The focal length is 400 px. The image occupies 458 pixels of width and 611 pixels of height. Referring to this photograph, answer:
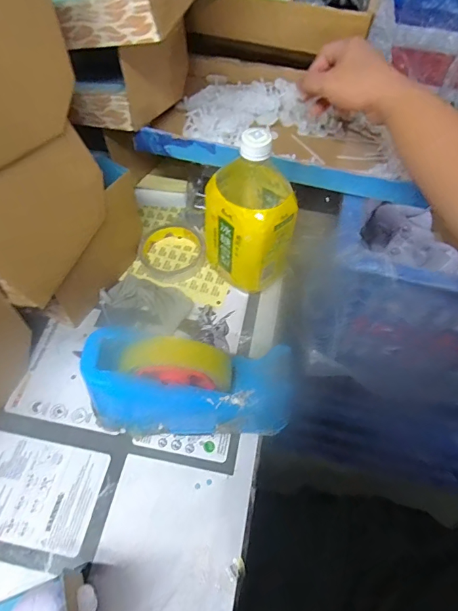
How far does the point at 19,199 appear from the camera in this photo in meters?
0.350

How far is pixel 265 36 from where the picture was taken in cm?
53.2

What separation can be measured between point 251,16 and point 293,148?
18.6 cm

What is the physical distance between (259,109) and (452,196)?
0.962 feet

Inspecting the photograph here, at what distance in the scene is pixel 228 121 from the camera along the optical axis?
52.2 centimetres

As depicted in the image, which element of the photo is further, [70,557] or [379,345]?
[379,345]

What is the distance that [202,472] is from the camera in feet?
1.307

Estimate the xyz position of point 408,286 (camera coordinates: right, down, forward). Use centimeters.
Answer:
(19.4, -2.0, 43.0)

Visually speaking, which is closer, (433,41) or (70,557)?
(70,557)

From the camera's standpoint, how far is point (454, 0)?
33.48 inches

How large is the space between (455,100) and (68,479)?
1.195 meters

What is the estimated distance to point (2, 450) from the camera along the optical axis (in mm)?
404

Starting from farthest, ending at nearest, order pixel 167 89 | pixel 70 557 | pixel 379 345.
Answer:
pixel 379 345 → pixel 167 89 → pixel 70 557

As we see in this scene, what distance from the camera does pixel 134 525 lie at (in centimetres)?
37.2

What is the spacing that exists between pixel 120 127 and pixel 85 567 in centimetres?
45.0

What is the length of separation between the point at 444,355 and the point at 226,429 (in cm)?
34.1

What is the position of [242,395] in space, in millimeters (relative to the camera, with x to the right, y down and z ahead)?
(13, 85, 375)

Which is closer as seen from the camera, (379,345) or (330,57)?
(330,57)

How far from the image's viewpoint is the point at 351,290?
1.520ft

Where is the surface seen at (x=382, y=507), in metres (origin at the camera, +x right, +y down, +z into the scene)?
(0.210, 0.277, 0.548)

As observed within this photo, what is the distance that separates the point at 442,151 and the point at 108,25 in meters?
0.329

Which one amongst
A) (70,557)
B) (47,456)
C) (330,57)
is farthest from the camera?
(330,57)

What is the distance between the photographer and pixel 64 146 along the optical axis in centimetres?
37.1
